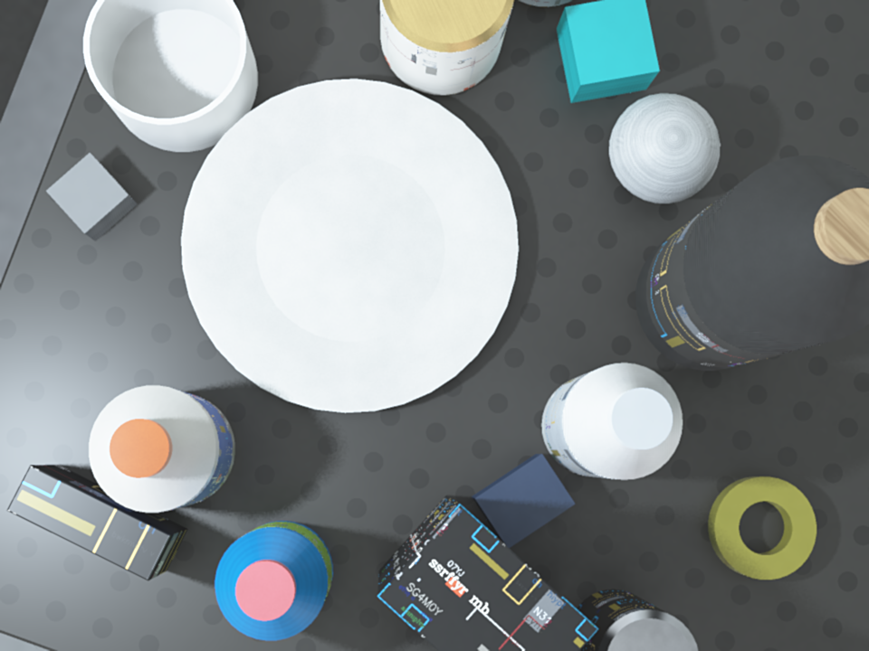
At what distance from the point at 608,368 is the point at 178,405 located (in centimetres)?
22.7

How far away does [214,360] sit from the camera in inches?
37.23

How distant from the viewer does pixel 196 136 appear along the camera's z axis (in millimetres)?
918

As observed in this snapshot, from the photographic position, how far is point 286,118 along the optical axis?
94.4cm

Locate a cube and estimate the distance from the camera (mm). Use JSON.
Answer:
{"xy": [606, 49], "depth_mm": 921}

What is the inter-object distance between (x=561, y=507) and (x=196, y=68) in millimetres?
344

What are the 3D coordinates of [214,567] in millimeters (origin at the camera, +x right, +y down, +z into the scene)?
(-131, 144, 935)

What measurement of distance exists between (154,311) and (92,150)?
0.346 feet

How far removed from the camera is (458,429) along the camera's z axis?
3.106 feet

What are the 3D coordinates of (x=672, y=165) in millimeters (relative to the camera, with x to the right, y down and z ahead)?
(136, -92, 902)

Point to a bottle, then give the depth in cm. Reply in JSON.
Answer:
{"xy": [160, 448], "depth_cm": 79.0}

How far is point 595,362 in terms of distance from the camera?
95.3 cm

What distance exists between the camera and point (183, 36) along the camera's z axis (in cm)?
95.7

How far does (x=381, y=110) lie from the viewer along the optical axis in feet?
3.106

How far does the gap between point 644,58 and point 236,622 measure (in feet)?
1.306

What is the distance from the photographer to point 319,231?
950 mm

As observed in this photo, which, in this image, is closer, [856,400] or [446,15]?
[446,15]

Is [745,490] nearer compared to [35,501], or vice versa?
[35,501]
